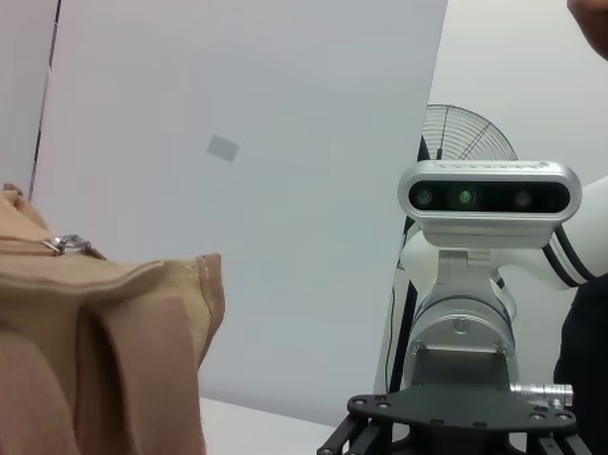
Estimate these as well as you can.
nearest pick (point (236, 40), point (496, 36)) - Point (236, 40).
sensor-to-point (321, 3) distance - 821 millimetres.
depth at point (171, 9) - 847 millimetres.
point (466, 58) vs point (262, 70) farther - Point (466, 58).
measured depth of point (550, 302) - 2295 millimetres.
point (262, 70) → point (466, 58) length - 1568 millimetres.
